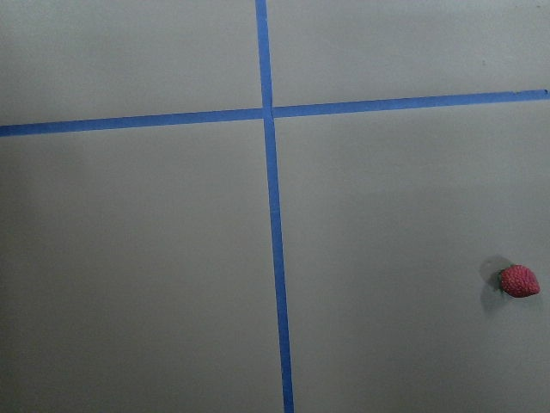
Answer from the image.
If I'm looking through this camera, how far away is the spot at (x=284, y=288)?
(A) 129.6 cm (B) 87.0 cm (C) 39.2 cm (D) 58.4 cm

C

If I'm looking through this camera, how far away is the spot at (x=453, y=160)?
(A) 38.3 cm (B) 26.3 cm

A

If I'm looking through this camera, how far away is the spot at (x=198, y=171)?
(A) 38.2 cm (B) 73.2 cm (C) 19.9 cm (D) 10.4 cm

A

